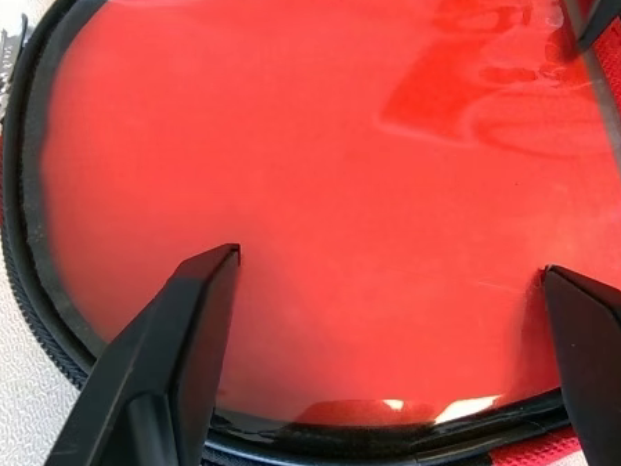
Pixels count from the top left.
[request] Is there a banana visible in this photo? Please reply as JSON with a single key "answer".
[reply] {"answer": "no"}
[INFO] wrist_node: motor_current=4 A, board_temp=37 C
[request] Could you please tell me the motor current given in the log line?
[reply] The motor current is 4 A.
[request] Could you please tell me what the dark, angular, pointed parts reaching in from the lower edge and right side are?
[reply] The gripper's fingers
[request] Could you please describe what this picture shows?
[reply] A close-up shows a glossy red surface with a curved black rim, with black gripper fingers in front of it and a pale textured surface partly visible at the edge.
[request] Give the 3D distance separating the point near <320, 148> and the point at <345, 297>.
[reply] 42 millimeters.
